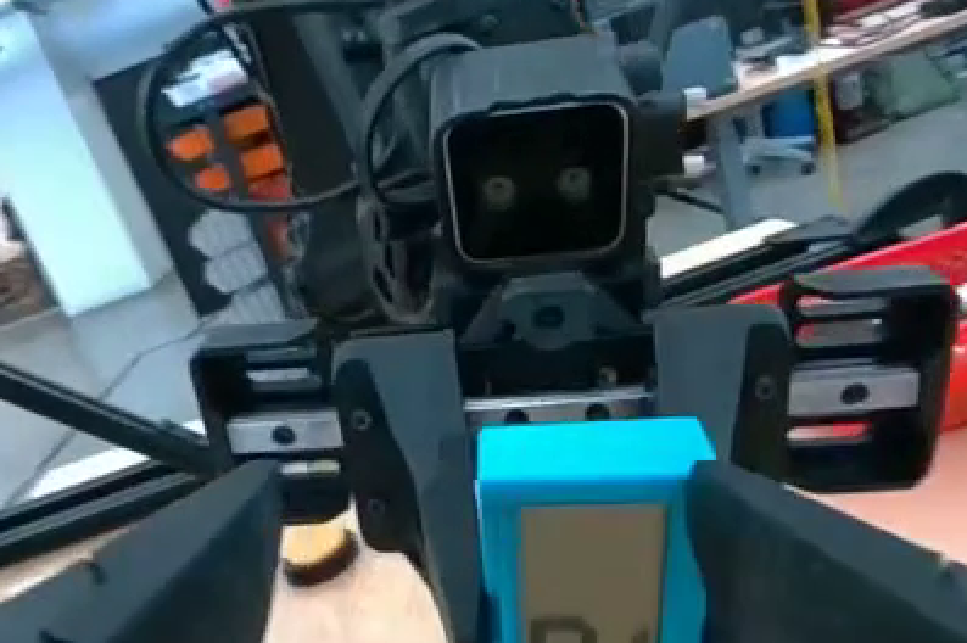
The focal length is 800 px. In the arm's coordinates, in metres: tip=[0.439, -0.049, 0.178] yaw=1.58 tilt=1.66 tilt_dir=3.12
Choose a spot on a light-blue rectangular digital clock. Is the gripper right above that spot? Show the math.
Light-blue rectangular digital clock: at (580, 483)
Going straight down, the gripper lands at: (527, 611)
Offset right in the picture ≈ 0.013 m
Offset up in the picture ≈ 0.002 m
Picture right, in the arm's axes = (cos(yaw), sin(yaw)) = (cos(1.58), sin(1.58)) = (-0.009, 1.000)
Picture up, in the arm's axes = (-sin(yaw), cos(yaw)) = (-1.000, -0.009)
Move = offset right · picture right + offset up · picture up = 0.013 · (-0.009, 1.000) + 0.002 · (-1.000, -0.009) = (-0.002, 0.013) m
Target = tip + move = (0.439, -0.049) + (-0.002, 0.013) = (0.437, -0.036) m
Length of the move = √((-0.002)² + 0.013²) = 0.013 m
Lined up (within 0.02 m)? 0.013 < 0.02, so yes
